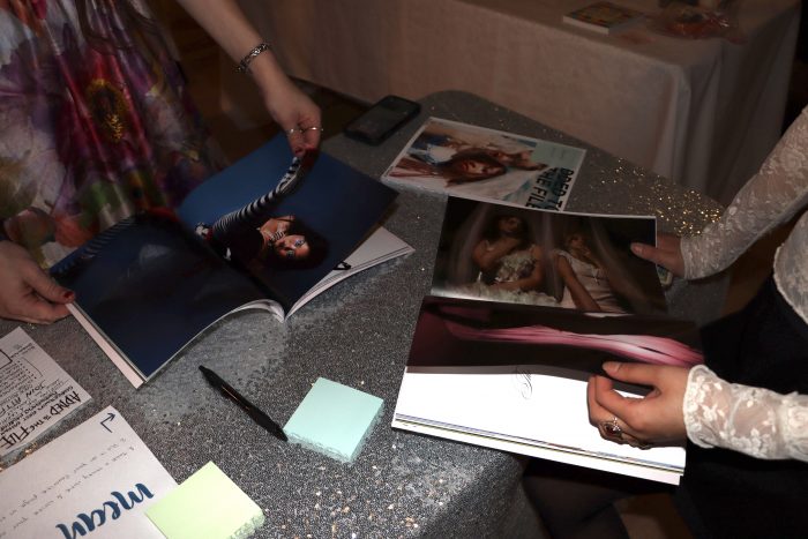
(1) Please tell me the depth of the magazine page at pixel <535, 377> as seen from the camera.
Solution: Around 78.7 cm.
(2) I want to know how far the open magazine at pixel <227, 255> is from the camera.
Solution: Around 89.0 cm.
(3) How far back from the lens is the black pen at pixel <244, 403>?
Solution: Around 78.5 cm.
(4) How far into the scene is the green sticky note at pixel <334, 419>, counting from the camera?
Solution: Around 77.1 cm.
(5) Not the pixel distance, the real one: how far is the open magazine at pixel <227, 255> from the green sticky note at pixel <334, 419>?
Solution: Around 24.2 cm.
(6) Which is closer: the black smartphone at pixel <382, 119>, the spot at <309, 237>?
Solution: The spot at <309, 237>.
